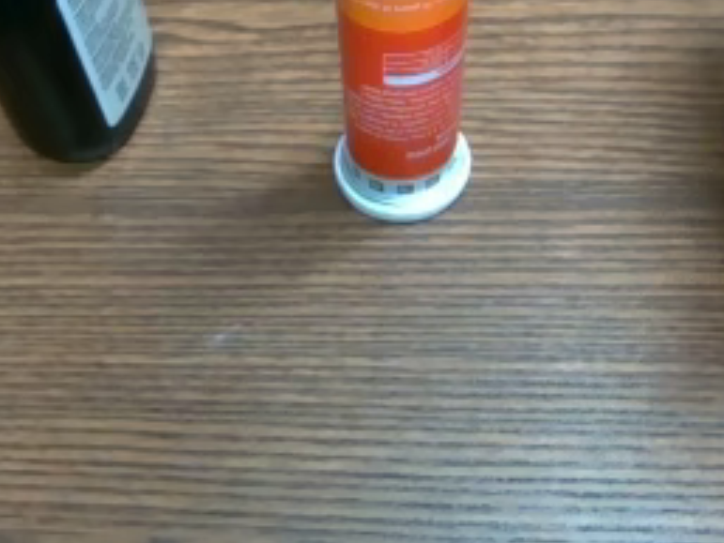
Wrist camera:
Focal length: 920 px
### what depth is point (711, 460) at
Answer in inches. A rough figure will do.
About 8 in

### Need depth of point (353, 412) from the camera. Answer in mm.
About 205 mm

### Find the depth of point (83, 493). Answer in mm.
About 197 mm

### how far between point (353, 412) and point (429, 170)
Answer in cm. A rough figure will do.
About 6 cm

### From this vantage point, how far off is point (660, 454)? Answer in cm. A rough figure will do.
About 20 cm

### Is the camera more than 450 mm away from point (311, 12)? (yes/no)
No

